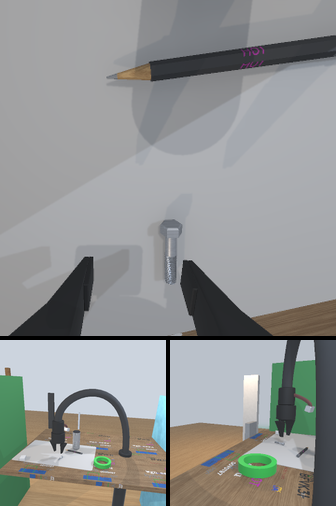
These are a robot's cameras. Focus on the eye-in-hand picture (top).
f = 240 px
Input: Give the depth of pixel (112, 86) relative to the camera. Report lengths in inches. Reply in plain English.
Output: Roughly 5.4 in from the viewpoint.
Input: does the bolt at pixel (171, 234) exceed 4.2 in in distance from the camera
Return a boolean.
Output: True
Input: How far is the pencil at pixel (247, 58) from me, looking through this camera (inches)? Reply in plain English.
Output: 5.4 in from the camera.
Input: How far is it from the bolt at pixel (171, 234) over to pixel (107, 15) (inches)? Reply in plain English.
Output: Looks like 5.2 in.
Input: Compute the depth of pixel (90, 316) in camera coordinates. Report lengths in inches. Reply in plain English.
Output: Maybe 7.2 in.
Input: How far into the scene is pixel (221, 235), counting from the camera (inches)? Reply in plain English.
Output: 7.0 in from the camera.
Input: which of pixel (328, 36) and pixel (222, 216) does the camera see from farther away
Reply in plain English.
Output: Pixel (222, 216), by depth.
